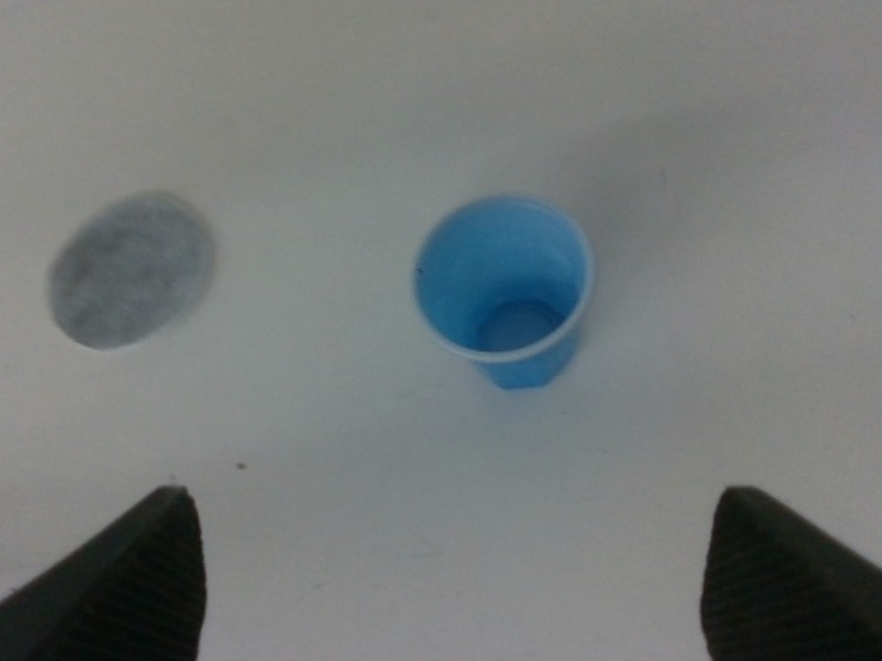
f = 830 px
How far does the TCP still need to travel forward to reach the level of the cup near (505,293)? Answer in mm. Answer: 262mm.
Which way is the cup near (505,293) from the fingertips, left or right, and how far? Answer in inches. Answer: 1.5in to the right.
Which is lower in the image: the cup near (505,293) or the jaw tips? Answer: The jaw tips.
